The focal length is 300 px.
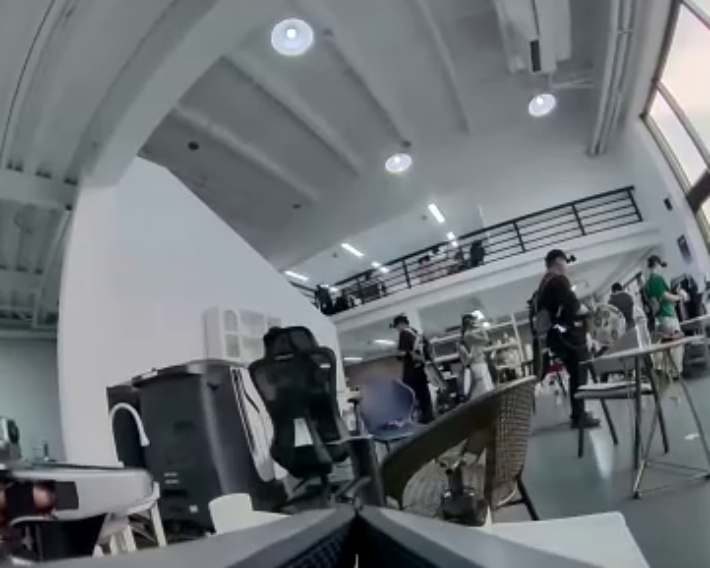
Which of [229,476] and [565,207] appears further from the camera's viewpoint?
[565,207]

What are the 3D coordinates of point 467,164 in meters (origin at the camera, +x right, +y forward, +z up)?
(2.386, 6.369, 2.699)

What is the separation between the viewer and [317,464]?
137.9 cm

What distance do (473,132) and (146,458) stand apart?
7555mm

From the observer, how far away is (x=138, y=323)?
2302 millimetres

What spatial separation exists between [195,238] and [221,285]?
619 mm

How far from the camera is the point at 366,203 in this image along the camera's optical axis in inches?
291.36

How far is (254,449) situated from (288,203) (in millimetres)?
7116

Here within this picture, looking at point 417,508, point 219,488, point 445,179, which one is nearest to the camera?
point 417,508

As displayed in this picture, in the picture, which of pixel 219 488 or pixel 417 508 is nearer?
pixel 417 508

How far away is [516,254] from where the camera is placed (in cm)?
547.4

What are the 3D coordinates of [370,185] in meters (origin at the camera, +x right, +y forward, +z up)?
(0.367, 7.375, 2.397)

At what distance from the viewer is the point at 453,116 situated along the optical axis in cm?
601.3

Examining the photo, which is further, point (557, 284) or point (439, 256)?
point (439, 256)

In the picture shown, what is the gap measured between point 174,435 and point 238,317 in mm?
1970

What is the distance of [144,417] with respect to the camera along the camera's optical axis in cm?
137.6

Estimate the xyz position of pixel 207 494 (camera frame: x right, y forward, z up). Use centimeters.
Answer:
(-76.7, 116.0, -100.7)

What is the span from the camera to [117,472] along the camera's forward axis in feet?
0.47

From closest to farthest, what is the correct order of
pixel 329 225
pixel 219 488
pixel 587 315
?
pixel 219 488 → pixel 587 315 → pixel 329 225

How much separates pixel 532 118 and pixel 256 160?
581.9 centimetres

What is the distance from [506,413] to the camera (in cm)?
57.1

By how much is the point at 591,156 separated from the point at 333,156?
5471mm

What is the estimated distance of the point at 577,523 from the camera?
0.25 meters
